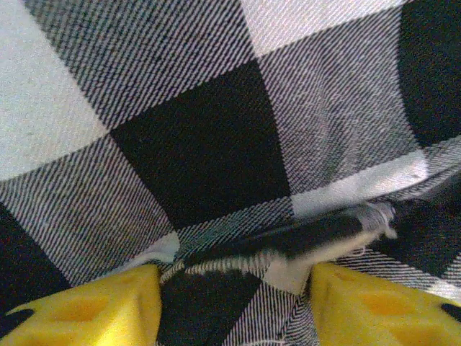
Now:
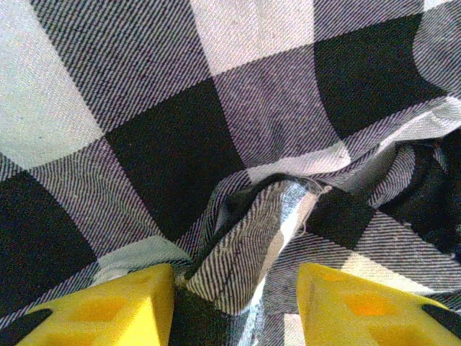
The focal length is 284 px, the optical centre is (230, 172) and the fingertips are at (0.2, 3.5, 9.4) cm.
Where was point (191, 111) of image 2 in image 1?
[225, 104]
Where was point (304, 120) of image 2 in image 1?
[373, 117]
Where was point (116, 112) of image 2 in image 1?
[122, 106]
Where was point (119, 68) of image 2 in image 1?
[125, 47]
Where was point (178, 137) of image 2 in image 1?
[208, 135]
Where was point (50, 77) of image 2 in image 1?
[36, 60]
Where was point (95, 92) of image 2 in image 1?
[95, 81]
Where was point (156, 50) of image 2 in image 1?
[177, 21]
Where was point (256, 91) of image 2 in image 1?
[315, 76]
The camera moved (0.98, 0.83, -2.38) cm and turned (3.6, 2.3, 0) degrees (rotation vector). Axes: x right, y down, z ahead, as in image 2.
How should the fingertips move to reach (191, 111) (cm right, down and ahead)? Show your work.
In image 1: (225, 104)
Lens distortion: small
Without the rotation = (225, 104) rotated by (-3.6, -2.3, 0) degrees = (214, 123)
Disparity in x = 214 - 191 = 23 px
Pixels from centre = 214 - 230 = -16 px
Depth = (focal length × move right - pixels from centre × move ahead) / disparity = (284 × 0.98 - (-16) × (-2.38)) / 23 = (278.32 - 38.08) / 23 = 240.24 / 23 = 10.4 cm
Right of the camera = (x - centre x) × depth / focal length = (191 - 230) × 10.4 / 284 = -1.4 cm
Down from the camera = (y - centre y) × depth / focal length = (111 - 172) × 10.4 / 284 = -2.2 cm
Offset = (right, down, depth) - fingertips = (-1.4, -2.2, 10.4) - (0.2, 3.5, 9.4) = (-1.6, -5.7, 1.0) cm
Between the fingers? no
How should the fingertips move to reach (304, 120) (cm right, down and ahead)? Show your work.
In image 1: (373, 117)
Lens distortion: small
Without the rotation = (373, 117) rotated by (-3.6, -2.3, 0) degrees = (358, 136)
Disparity in x = 358 - 304 = 54 px
Pixels from centre = 358 - 230 = 128 px
Depth = (focal length × move right - pixels from centre × move ahead) / disparity = (284 × 0.98 - 128 × (-2.38)) / 54 = (278.32 - (-304.64)) / 54 = 582.96 / 54 = 10.8 cm
Right of the camera = (x - centre x) × depth / focal length = (304 - 230) × 10.8 / 284 = 2.8 cm
Down from the camera = (y - centre y) × depth / focal length = (120 - 172) × 10.8 / 284 = -2.0 cm
Offset = (right, down, depth) - fingertips = (2.8, -2.0, 10.8) - (0.2, 3.5, 9.4) = (2.6, -5.5, 1.4) cm
Between the fingers? no
